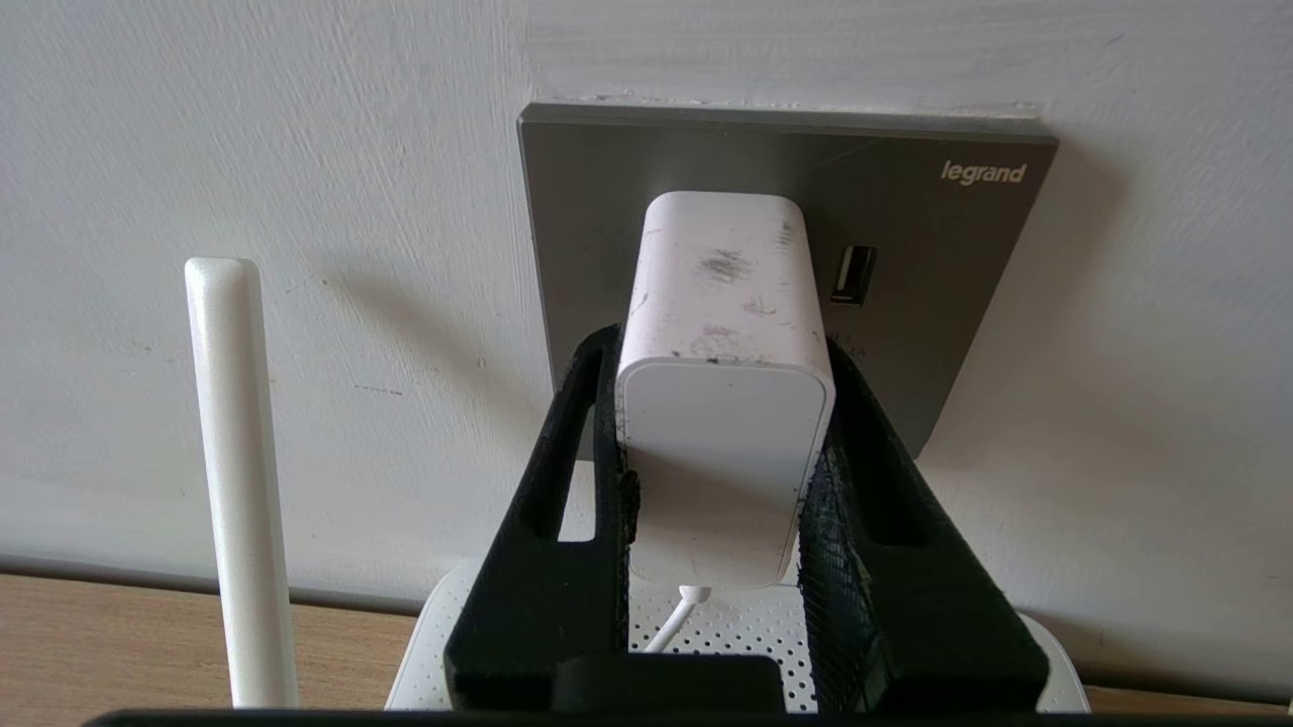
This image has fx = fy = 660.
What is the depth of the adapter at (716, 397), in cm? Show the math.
True span ≈ 3.1 cm
Edge pixels: (615, 397), (834, 397)
Span in pixels = 834 − 615 = 219 px
Distance from the camera = focal length × true span / span in pixels = 660 × 3.1 / 219 = 9.3 cm
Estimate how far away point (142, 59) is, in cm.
13.1
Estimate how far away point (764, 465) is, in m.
0.103
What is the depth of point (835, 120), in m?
0.121
